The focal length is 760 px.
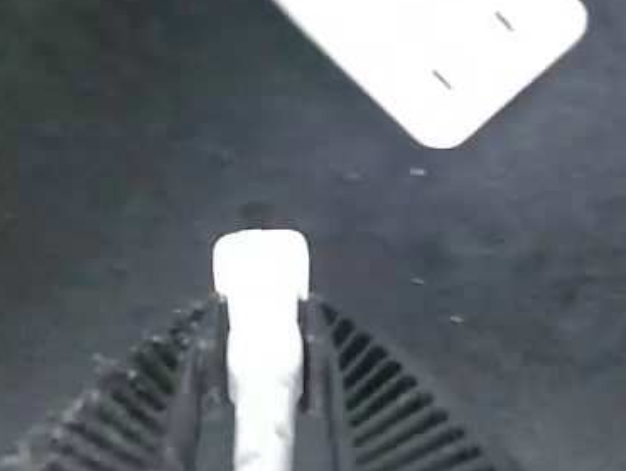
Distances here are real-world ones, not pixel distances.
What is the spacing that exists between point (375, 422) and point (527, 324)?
68mm

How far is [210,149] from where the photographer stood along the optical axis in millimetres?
142

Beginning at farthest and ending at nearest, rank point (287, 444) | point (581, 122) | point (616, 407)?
point (616, 407) > point (581, 122) > point (287, 444)

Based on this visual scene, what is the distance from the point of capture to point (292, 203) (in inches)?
5.76

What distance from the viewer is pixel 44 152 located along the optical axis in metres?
0.143

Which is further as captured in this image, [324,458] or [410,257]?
[324,458]

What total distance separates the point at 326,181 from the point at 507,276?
4.1 cm

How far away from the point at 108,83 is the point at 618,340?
112 millimetres

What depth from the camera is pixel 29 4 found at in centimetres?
13.1

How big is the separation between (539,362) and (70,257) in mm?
98

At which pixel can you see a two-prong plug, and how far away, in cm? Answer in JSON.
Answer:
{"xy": [262, 269], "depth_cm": 12.8}

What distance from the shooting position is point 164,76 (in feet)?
0.447

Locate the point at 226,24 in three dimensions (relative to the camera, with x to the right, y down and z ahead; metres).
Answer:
(-0.015, -0.037, 0.132)

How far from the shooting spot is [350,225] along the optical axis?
0.486 feet

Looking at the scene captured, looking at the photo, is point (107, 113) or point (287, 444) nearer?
point (287, 444)

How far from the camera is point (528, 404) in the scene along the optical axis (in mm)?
165

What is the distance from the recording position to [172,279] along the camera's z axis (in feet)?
0.506

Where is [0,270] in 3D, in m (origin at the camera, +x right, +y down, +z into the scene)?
(-0.063, 0.007, 0.155)
